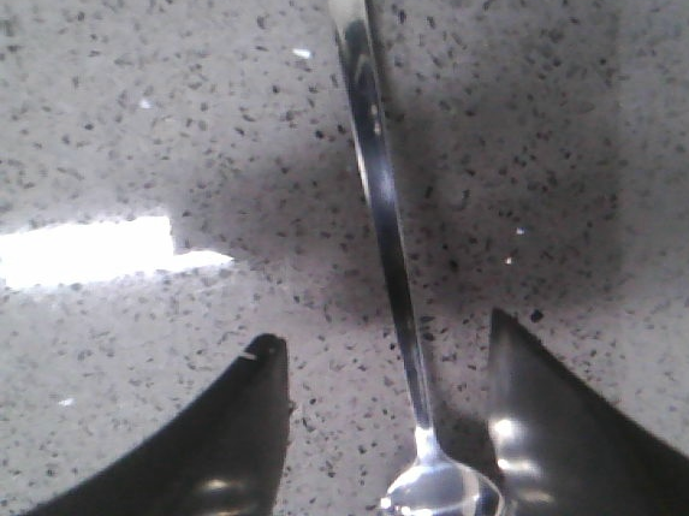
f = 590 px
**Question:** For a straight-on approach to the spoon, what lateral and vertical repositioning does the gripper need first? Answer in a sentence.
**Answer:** Before approaching the spoon, the arm must first move 0.013 m to the right and 0.061 m down.

